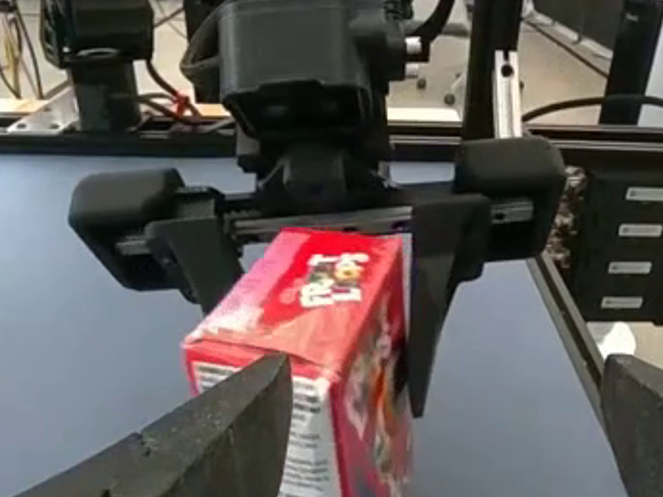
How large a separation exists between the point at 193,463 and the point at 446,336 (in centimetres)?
30.5

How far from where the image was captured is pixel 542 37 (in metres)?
4.89

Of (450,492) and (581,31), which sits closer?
(450,492)

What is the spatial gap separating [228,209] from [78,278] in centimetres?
21.3

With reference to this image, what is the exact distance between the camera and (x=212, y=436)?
7.4 cm

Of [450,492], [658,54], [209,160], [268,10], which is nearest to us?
[268,10]

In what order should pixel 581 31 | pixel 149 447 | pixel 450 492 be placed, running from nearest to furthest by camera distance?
1. pixel 149 447
2. pixel 450 492
3. pixel 581 31

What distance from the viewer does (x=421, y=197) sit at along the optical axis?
234mm

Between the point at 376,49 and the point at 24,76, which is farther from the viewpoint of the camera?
the point at 24,76

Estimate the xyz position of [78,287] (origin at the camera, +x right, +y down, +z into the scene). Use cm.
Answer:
(-15.7, 2.5, 40.5)

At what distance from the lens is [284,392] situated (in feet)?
0.33

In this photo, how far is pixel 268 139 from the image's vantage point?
0.768 ft

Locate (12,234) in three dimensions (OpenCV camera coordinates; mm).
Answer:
(-225, -10, 467)

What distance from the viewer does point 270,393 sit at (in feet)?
0.30

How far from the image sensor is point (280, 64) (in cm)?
19.8

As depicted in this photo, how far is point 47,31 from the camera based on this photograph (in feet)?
1.87

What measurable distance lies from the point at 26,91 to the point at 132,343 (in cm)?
103.4

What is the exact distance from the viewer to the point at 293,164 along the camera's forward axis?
0.23 metres

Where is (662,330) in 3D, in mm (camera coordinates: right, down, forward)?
(920, 227, 1646)

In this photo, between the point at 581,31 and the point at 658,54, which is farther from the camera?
the point at 581,31

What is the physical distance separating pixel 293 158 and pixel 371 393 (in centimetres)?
10.1

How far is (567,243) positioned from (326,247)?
507mm

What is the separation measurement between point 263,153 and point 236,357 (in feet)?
0.36
